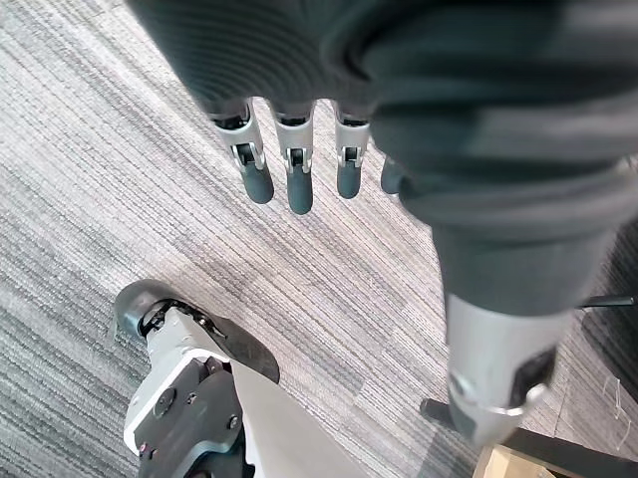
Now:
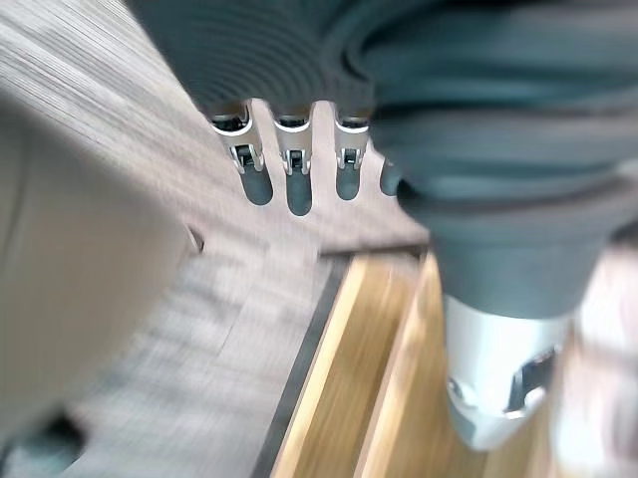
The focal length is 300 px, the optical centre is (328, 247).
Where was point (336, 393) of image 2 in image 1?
out of view
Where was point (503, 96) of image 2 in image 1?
on the gripper
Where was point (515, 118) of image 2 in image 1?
on the gripper
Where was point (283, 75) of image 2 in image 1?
on the gripper
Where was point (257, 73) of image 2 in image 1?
on the gripper
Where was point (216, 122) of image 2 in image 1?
on the gripper
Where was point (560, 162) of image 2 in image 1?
on the gripper
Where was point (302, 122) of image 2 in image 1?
on the gripper
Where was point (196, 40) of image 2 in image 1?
on the gripper
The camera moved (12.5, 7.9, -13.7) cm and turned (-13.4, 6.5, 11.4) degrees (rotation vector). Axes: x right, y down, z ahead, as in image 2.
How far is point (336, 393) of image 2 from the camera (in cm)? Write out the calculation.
Match in image 1: out of view, so can't triangulate
Depth by eye ~ 49.0 cm
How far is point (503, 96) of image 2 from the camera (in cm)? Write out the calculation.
Match in image 1: it moves with the camera, so can't triangulate
Depth by eye ~ 4.6 cm
